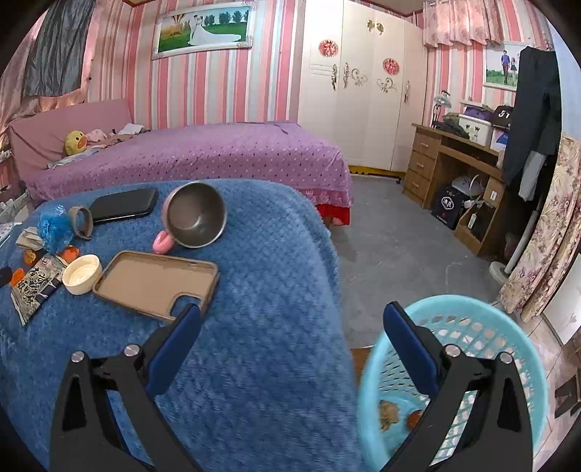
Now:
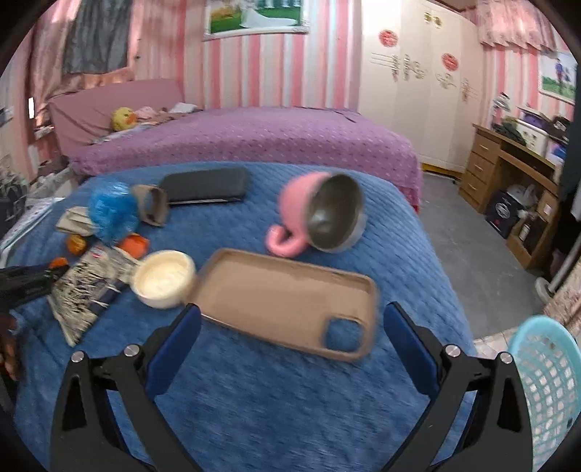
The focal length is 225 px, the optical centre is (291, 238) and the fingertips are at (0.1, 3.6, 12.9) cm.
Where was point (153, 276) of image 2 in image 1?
[76, 273]
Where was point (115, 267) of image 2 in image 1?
[54, 270]
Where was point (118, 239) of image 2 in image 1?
[59, 250]
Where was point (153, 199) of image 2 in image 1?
[84, 218]
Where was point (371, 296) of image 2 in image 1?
[213, 278]
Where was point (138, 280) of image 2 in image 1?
[65, 276]
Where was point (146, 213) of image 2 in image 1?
[78, 229]
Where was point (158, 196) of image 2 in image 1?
[87, 215]
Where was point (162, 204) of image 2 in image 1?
[90, 221]
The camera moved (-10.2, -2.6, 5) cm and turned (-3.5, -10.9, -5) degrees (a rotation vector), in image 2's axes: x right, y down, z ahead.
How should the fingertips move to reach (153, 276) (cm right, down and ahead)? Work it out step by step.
Same point in image 1: (76, 273)
Lens distortion: large, but it has little effect on this depth
Without the rotation = (76, 273) rotated by (3.5, 10.9, 5) degrees = (145, 241)
Shift in y = 241 - 276 = -35 px
Pixels from centre = 241 - 238 = 3 px
Depth = (focal length · move down - pixels from centre · move ahead) / shift = (225 · (-2.6) - 3 · 5) / (-35) = (-585 - 15) / (-35) = -600 / (-35) = 17.1 cm
Right of the camera ≈ -12.4 cm
Down from the camera ≈ 3.4 cm
From the fingertips = (right, down, depth) - fingertips = (-12.4, 3.4, 17.1) - (0.1, 3.6, 12.9) = (-12.5, -0.2, 4.2) cm
If I closed now, would that point be between the fingertips? no
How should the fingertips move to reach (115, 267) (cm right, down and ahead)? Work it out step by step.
Same point in image 1: (54, 270)
Lens distortion: large, but it has little effect on this depth
Without the rotation = (54, 270) rotated by (3.5, 10.9, 5) degrees = (130, 236)
Shift in y = 236 - 267 = -31 px
Pixels from centre = 236 - 238 = -2 px
Depth = (focal length · move down - pixels from centre · move ahead) / shift = (225 · (-2.6) - (-2) · 5) / (-31) = (-585 - (-10)) / (-31) = -575 / (-31) = 18.5 cm
Right of the camera ≈ -19.0 cm
Down from the camera ≈ 3.2 cm
From the fingertips = (right, down, depth) - fingertips = (-19.0, 3.2, 18.5) - (0.1, 3.6, 12.9) = (-19.1, -0.4, 5.6) cm
If I closed now, would that point be between the fingertips? no
